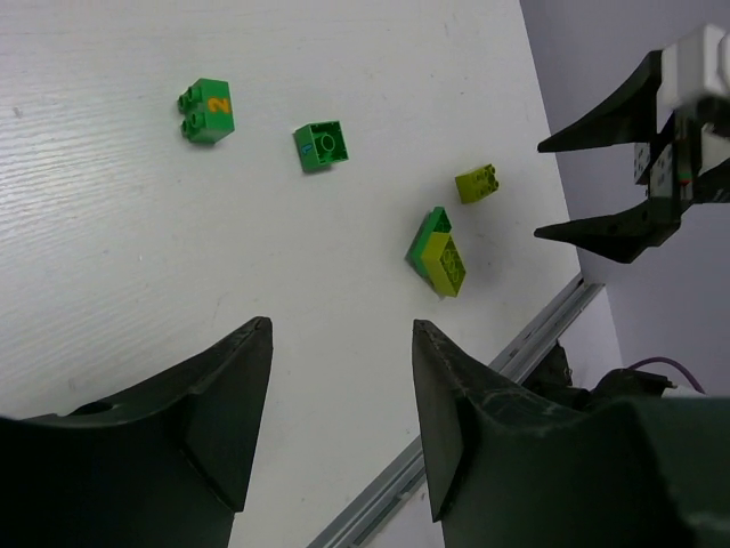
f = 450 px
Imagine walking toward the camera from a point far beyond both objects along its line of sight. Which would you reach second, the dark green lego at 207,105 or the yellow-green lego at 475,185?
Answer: The dark green lego.
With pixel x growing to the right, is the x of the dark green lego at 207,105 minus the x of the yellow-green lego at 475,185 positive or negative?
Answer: Negative.
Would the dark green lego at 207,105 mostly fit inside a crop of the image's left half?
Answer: Yes.
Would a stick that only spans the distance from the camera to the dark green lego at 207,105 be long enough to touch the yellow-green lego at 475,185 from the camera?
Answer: No.
